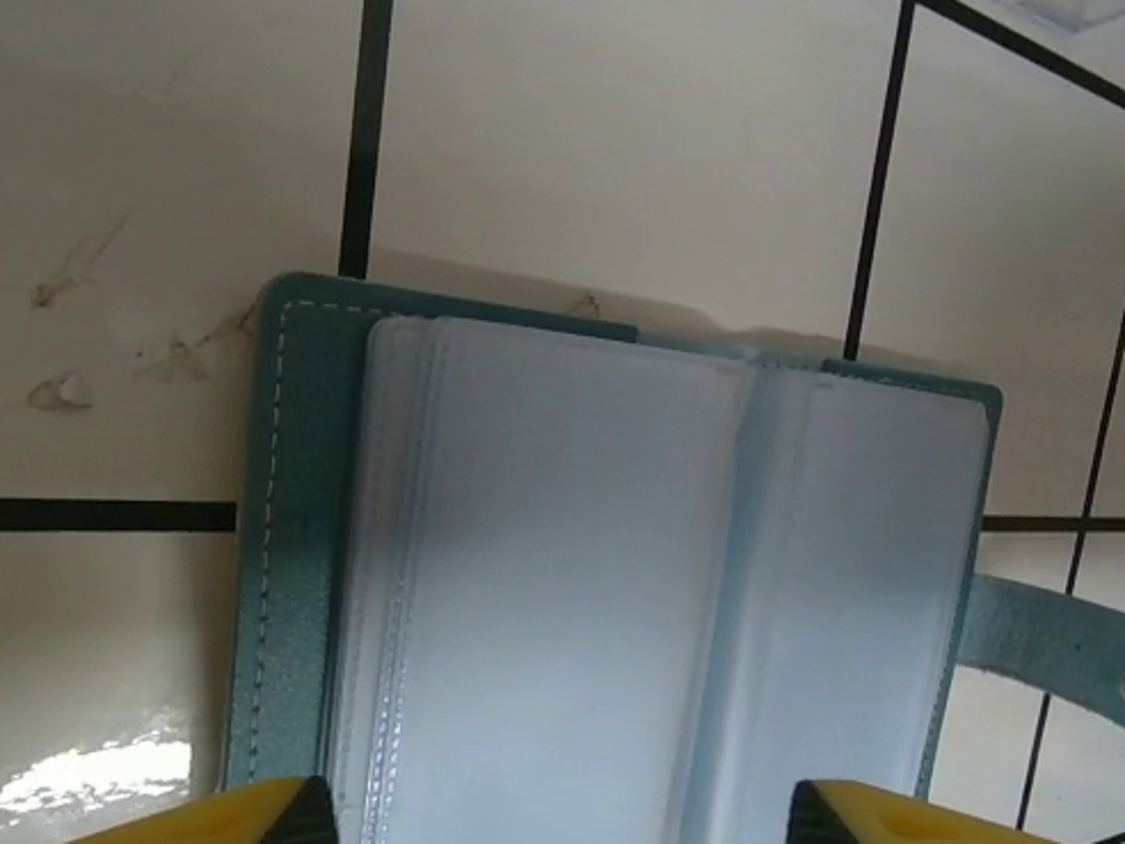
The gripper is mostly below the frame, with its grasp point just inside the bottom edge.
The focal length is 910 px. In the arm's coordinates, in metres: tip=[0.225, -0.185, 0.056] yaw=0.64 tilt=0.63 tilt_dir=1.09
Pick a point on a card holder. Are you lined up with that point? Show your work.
Card holder: pixel (600, 648)
Where the gripper would land if lowered vertically: (421, 702)
Error right in the image ~ 0.028 m
Error up in the image ~ 0.003 m
Image right, in the arm's axes = (cos(yaw), sin(yaw)) = (cos(0.64), sin(0.64)) = (0.802, 0.597)
Image up, in the arm's axes = (-sin(yaw), cos(yaw)) = (-0.597, 0.802)
Move = error right * image right + error up * image up = 0.028 * (0.802, 0.597) + 0.003 * (-0.597, 0.802) = (0.021, 0.019) m
New position = tip + move = (0.225, -0.185) + (0.021, 0.019) = (0.246, -0.166) m
Length of the move = sqrt(0.021**2 + 0.019**2) = 0.028 m
Lined up (within 0.02 m)? 0.028 >= 0.02, so no
